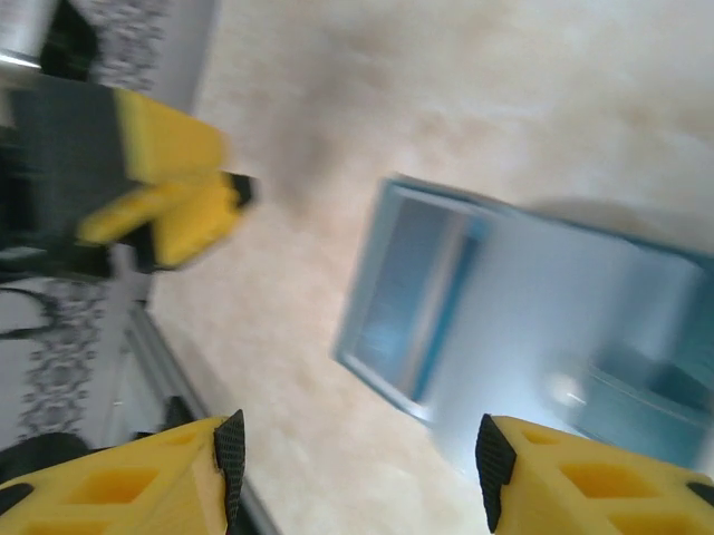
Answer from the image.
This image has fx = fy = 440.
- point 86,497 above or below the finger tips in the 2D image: below
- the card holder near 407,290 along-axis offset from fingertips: 11.3 centimeters
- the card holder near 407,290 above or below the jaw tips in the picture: above
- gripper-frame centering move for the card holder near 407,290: 2.3 centimeters right, 2.5 centimeters down
